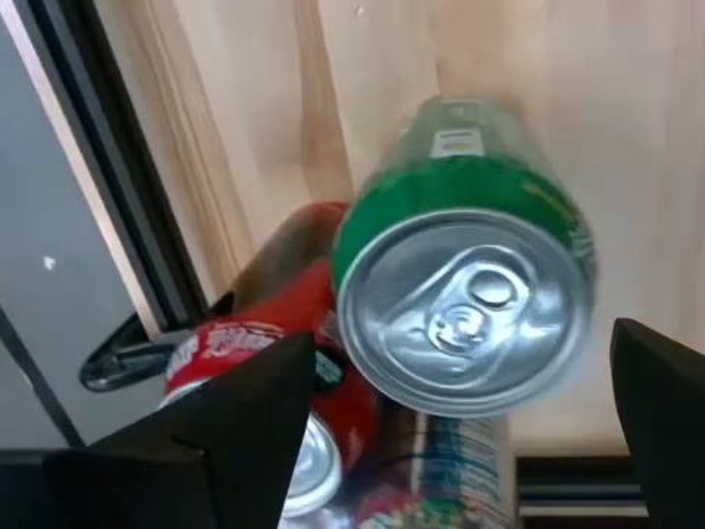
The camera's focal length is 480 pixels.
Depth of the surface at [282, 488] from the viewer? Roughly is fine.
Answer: 0.09 meters
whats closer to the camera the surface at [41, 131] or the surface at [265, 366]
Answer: The surface at [265, 366]
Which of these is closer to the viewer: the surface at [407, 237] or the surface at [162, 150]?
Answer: The surface at [407, 237]
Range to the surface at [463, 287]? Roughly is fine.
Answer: 0.10 meters
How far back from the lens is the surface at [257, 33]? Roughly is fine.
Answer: 0.20 meters
